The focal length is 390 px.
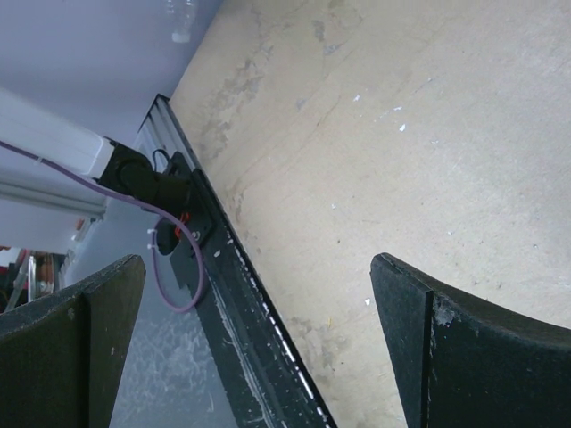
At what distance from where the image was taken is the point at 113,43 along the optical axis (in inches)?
26.59

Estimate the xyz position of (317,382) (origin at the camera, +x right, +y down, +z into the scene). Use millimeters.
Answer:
(30, 164, 374)

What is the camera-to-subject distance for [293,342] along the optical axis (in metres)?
0.405

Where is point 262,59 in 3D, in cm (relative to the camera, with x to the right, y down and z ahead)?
(-3.3, -22.2, 55.4)

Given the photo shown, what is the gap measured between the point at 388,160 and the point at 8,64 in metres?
0.652

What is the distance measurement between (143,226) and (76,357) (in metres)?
0.651

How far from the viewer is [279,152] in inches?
19.11

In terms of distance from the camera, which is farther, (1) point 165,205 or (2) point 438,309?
(1) point 165,205

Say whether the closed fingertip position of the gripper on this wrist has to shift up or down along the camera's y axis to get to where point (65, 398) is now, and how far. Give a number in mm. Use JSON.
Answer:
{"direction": "down", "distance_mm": 25}

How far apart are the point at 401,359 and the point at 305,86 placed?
1.341ft

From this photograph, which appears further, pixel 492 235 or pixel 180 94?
pixel 180 94

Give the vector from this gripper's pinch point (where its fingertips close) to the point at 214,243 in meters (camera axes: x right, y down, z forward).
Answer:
(-0.088, 0.024, 0.386)

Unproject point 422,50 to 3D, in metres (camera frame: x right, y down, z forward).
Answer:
(0.128, -0.154, 0.371)

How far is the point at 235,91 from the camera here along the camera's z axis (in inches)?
23.19

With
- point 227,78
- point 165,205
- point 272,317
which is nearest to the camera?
point 272,317

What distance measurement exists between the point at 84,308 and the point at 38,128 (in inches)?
16.79

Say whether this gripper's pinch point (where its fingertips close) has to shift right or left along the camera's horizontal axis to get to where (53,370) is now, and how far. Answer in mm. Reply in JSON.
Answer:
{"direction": "left", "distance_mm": 40}

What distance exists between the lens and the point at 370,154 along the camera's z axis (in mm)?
387

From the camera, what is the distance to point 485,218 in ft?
0.987

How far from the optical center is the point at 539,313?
0.264 metres

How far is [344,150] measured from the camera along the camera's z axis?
0.412m

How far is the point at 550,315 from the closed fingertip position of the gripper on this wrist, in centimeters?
22.1

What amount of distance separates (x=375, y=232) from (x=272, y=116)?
0.229 meters

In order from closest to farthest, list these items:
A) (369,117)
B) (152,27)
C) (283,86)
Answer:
(369,117) → (283,86) → (152,27)

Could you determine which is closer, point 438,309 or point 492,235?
point 438,309

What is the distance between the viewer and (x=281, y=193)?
18.34 inches

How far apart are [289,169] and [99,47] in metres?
0.466
